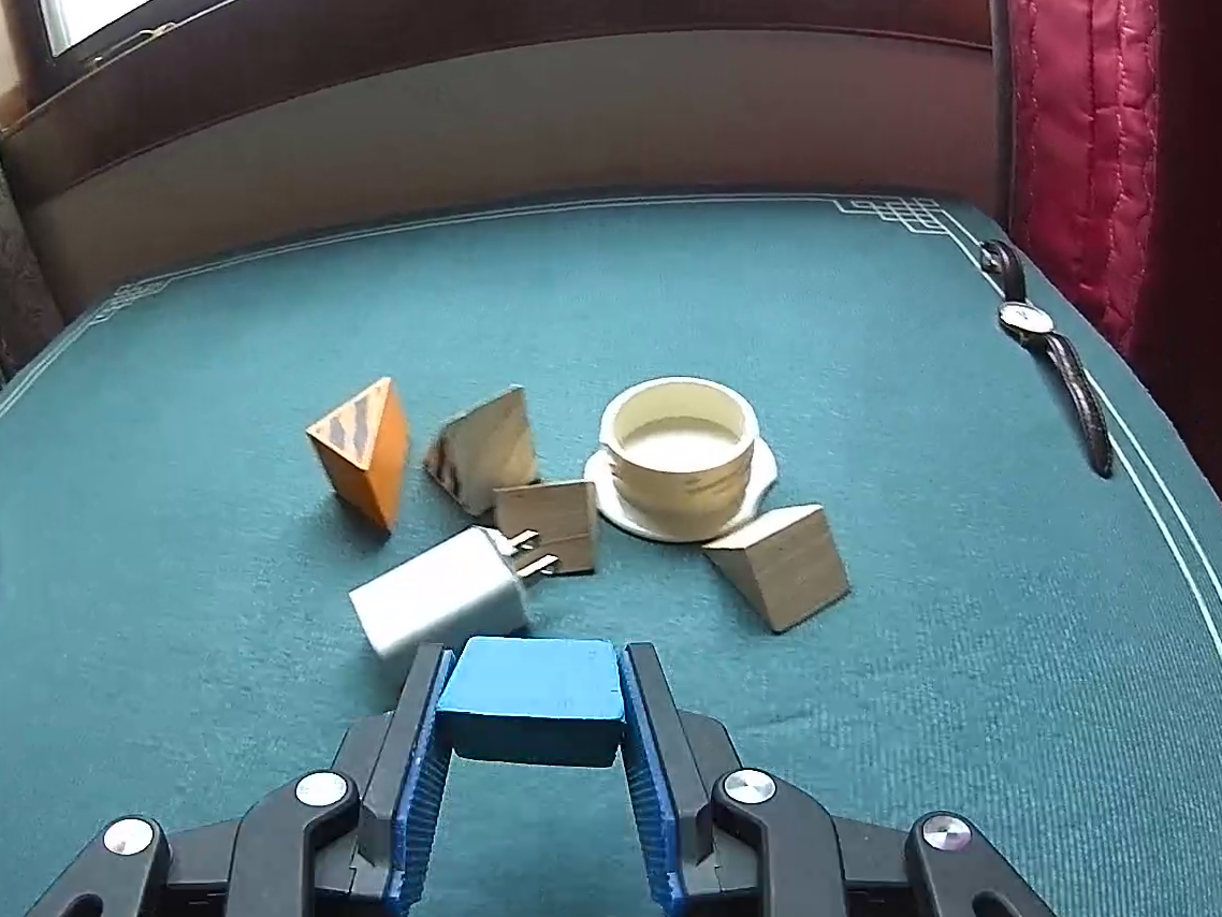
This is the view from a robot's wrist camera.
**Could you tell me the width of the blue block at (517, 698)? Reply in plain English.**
3.0cm or so.

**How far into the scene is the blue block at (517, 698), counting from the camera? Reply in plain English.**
Close to 10.6cm.

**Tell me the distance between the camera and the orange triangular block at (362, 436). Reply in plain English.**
The orange triangular block at (362, 436) sits about 22.1cm away.

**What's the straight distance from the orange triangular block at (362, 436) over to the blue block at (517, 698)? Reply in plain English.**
Roughly 13.9cm.

